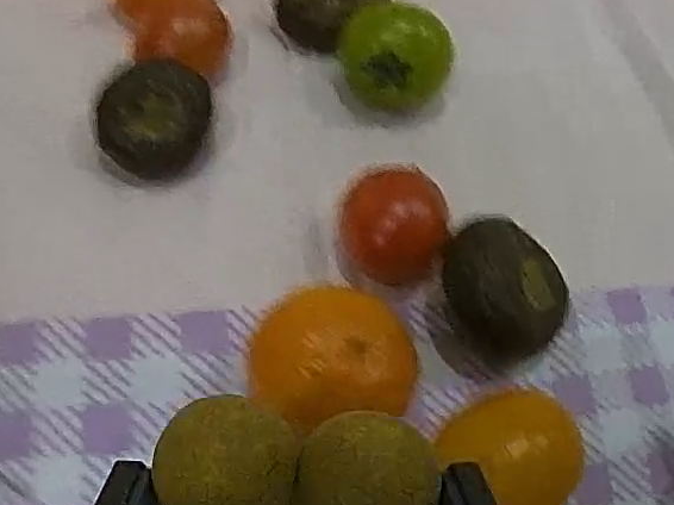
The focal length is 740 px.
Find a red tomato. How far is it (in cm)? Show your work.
Position in the image: (394, 224)
Endpoints: (393, 167), (393, 291)
Size in pixels = 291 - 167 = 124 px
Actual size ≈ 3.3 cm
Distance = focal length * actual size / size in pixels = 740 * 3.3 / 124 = 19.7 cm
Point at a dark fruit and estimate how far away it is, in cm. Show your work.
Position in the image: (504, 288)
Endpoints: (457, 227), (537, 356)
Size in pixels = sqrt((537 - 457)^2 + (356 - 227)^2) = 152 px
Actual size ≈ 3.9 cm
Distance = focal length * actual size / size in pixels = 740 * 3.9 / 152 = 19.0 cm
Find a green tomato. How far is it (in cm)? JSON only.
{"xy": [394, 55], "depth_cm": 21.8}
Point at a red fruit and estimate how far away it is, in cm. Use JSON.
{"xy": [182, 31], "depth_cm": 21.9}
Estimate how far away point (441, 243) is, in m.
0.193
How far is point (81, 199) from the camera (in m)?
0.214
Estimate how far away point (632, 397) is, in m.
0.197
